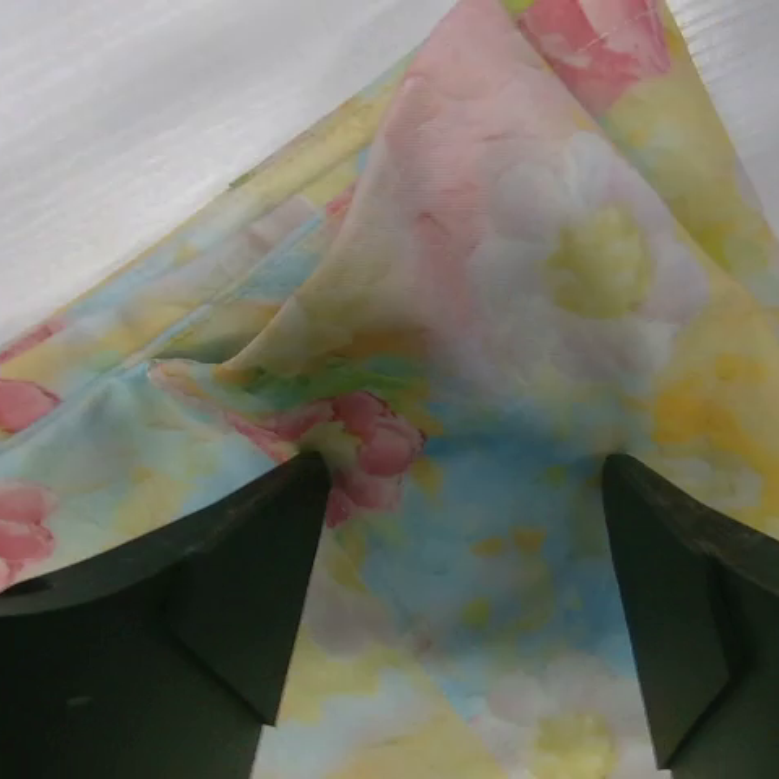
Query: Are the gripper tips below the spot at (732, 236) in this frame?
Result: Yes.
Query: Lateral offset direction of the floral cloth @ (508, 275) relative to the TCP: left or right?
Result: Looks like right.
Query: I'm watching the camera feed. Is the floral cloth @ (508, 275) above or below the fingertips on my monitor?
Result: The floral cloth @ (508, 275) appears above the fingertips in the camera image.
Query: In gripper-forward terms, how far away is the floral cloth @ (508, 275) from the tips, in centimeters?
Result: The floral cloth @ (508, 275): 1.9 cm.
